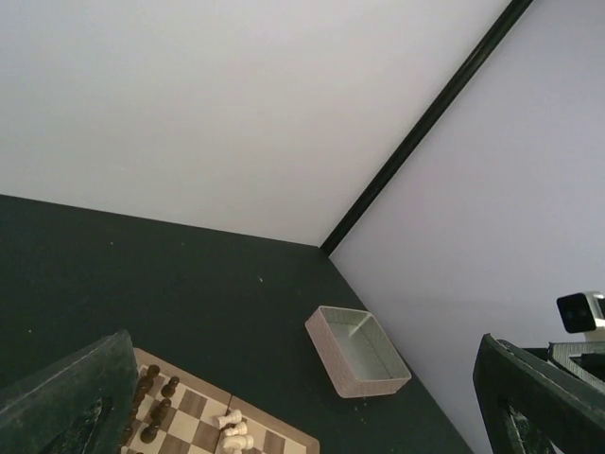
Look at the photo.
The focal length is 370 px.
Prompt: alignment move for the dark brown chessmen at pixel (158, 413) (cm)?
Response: left 16.7 and down 29.3

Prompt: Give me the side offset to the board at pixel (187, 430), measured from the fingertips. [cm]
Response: left 13.7

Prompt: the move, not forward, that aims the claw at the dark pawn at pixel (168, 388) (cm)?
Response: left 16.6 and down 29.0

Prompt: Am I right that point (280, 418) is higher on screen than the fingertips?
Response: no

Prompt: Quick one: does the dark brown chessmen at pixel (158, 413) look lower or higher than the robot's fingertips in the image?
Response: lower

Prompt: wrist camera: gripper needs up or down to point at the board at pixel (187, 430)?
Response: down

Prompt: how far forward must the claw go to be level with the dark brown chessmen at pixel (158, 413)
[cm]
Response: 20.8

